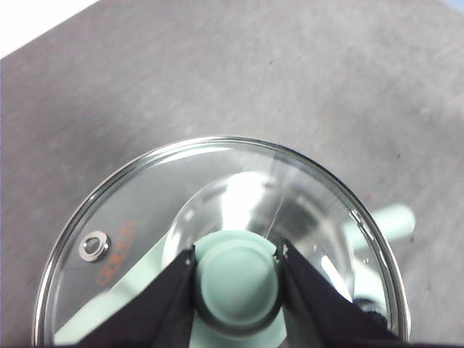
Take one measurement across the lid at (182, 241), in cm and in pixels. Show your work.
Physical size ≈ 14.6 cm
Opposite edges: (57, 241), (385, 241)
Size in the image = 385 - 57 = 328 px
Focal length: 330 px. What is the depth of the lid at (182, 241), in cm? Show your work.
Distance from the camera = focal length · physical size / size in the image = 330 · 14.6 / 328 = 14.7 cm
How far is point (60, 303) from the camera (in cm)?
13.2
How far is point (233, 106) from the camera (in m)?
0.489
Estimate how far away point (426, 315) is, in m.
0.396
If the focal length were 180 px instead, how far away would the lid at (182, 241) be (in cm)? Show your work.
Distance from the camera = focal length · physical size / size in the image = 180 · 14.6 / 328 = 8.0 cm
